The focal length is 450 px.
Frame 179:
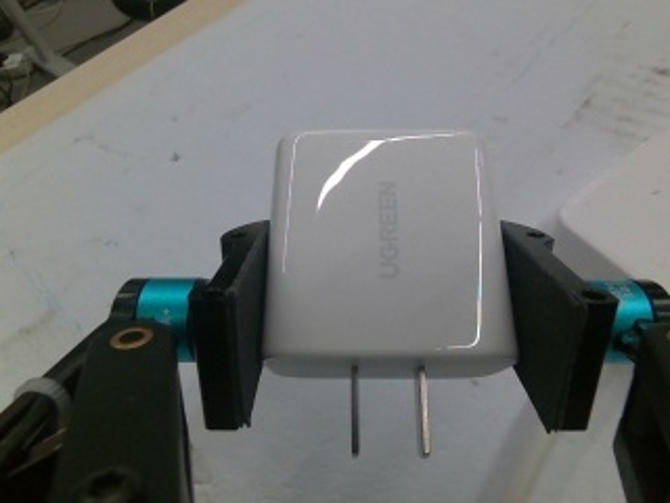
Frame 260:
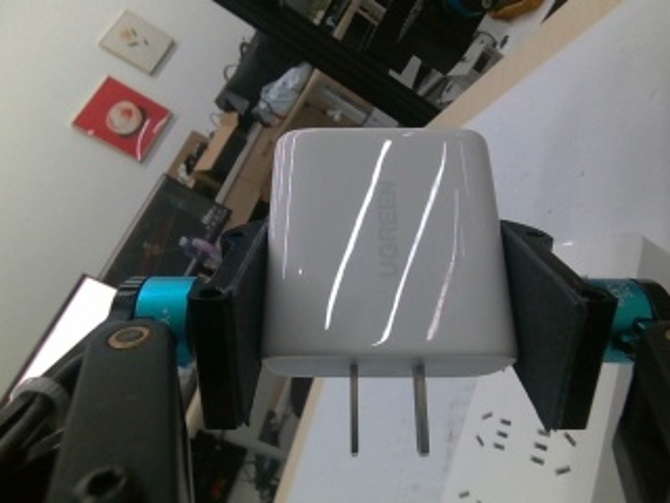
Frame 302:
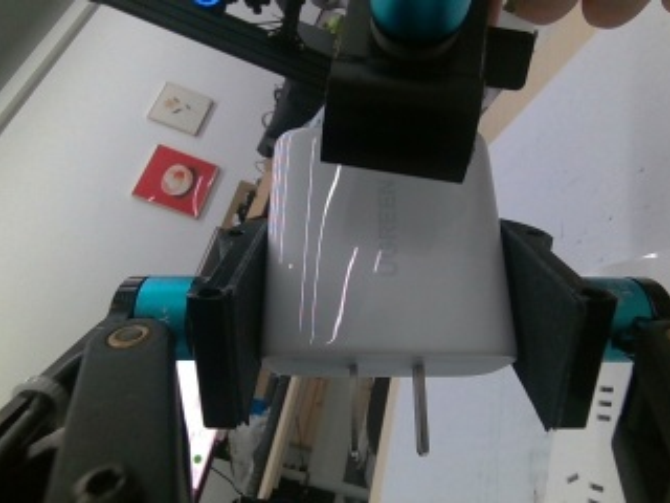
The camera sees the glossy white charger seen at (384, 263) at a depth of 4 in.
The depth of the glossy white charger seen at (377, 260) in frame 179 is 4 in.
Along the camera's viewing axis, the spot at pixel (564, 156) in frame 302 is 14 in out.
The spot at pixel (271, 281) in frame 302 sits 4 in from the camera.
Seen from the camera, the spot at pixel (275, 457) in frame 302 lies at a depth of 54 in.
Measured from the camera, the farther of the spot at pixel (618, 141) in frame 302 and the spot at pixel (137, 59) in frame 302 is the spot at pixel (137, 59) in frame 302.
